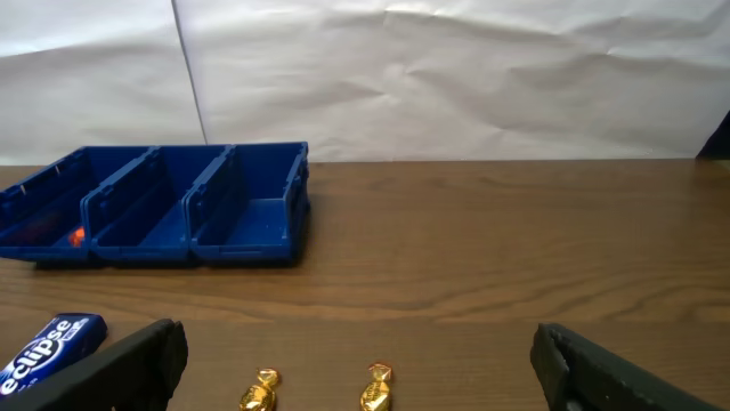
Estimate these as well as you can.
is the surface at <558, 214> more distant from the lens than the blue pack seen at <46, 345> yep
What depth would a depth sensor at the camera report for the surface at <69, 111> (m)? Reply in plain English. The camera is separated from the surface at <69, 111> by 0.594 m.
Calculate the distance from the surface at <388, 135> to the surface at <69, 111>. Measure in m. Reply in plain English. A string stretched from the surface at <388, 135> to the surface at <69, 111> would measure 0.514 m.
Is the surface at <432, 70> out past 0.4 m from the camera? yep
How much is the distance from the blue pack seen at <46, 345> to the surface at <399, 152> (m)? Reply in plain English. Straight-line distance, the blue pack seen at <46, 345> to the surface at <399, 152>: 0.488 m.
